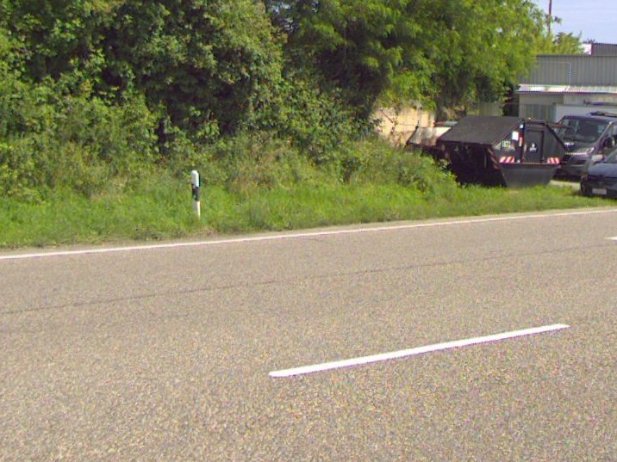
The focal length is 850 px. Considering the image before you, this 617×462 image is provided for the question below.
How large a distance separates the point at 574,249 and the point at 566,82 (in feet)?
115

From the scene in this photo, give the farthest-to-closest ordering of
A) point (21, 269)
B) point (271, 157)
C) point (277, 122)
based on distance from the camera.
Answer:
point (277, 122), point (271, 157), point (21, 269)

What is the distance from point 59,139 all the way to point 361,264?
7.74 meters

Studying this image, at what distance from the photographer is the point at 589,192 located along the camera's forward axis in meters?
23.4

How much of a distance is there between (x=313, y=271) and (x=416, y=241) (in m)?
3.34

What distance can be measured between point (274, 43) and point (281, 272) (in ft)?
36.5

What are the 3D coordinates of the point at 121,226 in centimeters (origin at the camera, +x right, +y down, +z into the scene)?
(-294, -6, 1312)

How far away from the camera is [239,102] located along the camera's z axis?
20217 mm

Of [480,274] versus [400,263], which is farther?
[400,263]

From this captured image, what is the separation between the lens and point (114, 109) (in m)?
17.0

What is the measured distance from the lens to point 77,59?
17.8 meters

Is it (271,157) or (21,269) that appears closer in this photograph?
(21,269)

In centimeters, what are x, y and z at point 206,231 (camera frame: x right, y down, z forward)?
(-164, 1, 1352)

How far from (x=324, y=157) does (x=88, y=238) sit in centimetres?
894

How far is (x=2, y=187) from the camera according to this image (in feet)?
48.2

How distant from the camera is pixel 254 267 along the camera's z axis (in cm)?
987

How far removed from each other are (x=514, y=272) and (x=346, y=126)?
40.4 feet

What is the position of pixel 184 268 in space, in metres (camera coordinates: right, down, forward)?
(-1.43, 0.41, 9.77)

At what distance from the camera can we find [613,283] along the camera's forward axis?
9484 mm

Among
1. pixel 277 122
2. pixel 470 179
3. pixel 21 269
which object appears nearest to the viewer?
pixel 21 269

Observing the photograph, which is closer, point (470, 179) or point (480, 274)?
point (480, 274)

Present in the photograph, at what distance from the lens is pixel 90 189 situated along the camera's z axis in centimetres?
1524

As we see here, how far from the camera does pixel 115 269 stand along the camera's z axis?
9668mm
